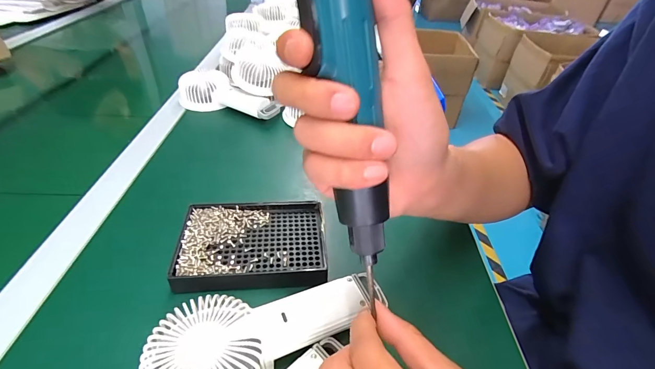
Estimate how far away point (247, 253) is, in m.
0.305
